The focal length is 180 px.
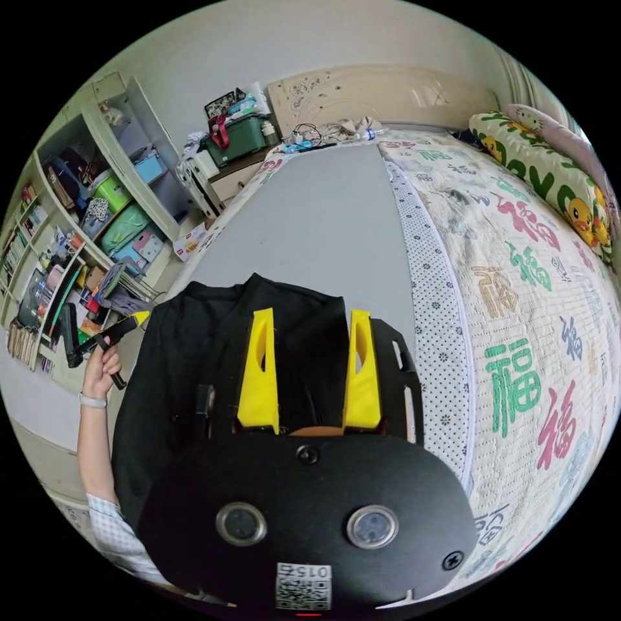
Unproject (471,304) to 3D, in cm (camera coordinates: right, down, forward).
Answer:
(21.7, -1.3, 19.0)

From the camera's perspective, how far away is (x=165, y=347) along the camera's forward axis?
28.6 cm

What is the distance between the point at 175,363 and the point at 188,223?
8.108 feet

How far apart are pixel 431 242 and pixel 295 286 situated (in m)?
0.23

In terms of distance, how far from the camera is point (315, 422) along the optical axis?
0.498ft

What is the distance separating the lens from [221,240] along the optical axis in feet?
1.45

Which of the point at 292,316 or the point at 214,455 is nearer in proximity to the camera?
the point at 214,455

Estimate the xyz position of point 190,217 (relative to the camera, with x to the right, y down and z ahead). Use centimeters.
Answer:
(-161.1, -129.5, 191.7)

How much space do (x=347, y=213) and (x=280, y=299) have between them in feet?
0.78

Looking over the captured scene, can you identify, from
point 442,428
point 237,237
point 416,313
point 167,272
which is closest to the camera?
point 442,428

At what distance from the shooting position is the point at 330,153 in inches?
26.38

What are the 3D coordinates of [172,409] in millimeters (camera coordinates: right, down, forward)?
(-214, 146, 209)

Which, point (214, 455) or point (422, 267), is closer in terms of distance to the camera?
point (214, 455)

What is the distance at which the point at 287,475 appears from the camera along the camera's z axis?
0.04m

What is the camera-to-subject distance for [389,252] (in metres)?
0.26

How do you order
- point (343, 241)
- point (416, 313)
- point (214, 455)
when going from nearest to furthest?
point (214, 455), point (416, 313), point (343, 241)

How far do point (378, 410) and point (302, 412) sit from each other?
121 millimetres

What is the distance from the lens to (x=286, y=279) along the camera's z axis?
11.25 inches

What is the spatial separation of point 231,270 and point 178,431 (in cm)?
30.5

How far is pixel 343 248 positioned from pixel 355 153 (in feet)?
2.23

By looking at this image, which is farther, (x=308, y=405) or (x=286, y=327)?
(x=286, y=327)

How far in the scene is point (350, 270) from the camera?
10.21 inches

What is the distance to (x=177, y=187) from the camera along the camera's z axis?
164.3cm
